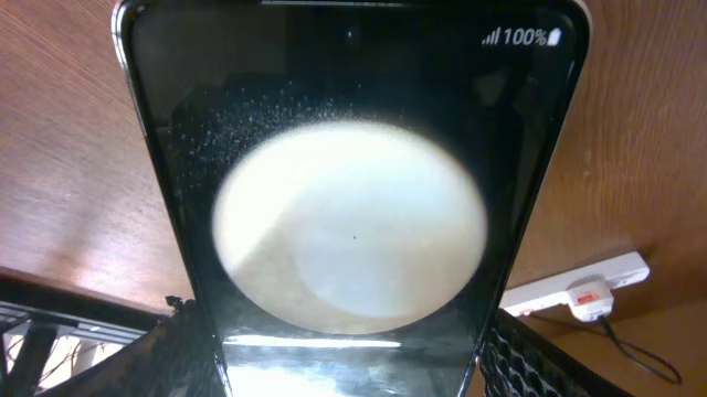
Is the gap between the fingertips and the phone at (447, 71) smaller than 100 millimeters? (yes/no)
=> yes
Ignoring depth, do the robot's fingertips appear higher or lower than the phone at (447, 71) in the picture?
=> lower
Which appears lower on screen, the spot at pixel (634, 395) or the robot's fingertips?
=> the spot at pixel (634, 395)
